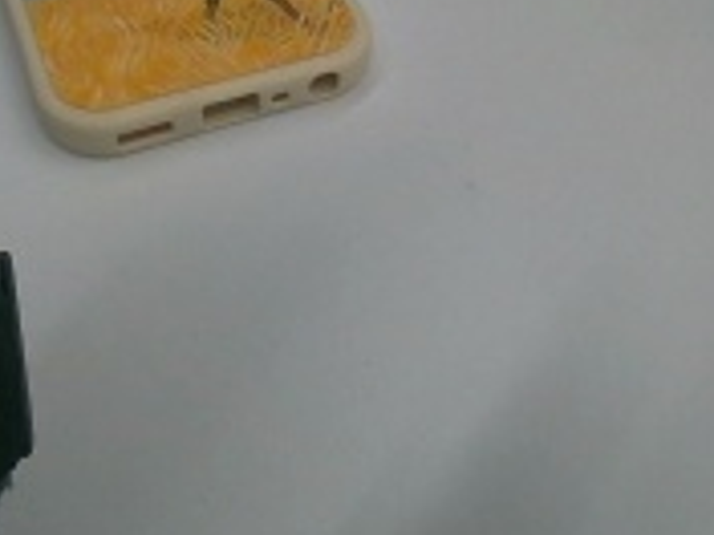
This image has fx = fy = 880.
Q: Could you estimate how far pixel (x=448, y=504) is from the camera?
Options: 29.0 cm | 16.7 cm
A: 16.7 cm
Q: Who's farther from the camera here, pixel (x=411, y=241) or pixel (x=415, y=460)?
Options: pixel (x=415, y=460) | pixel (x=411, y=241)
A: pixel (x=411, y=241)
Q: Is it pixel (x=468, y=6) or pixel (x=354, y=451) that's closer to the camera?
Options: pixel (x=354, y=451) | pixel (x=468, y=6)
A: pixel (x=354, y=451)
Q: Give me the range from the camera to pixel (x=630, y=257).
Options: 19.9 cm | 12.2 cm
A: 19.9 cm
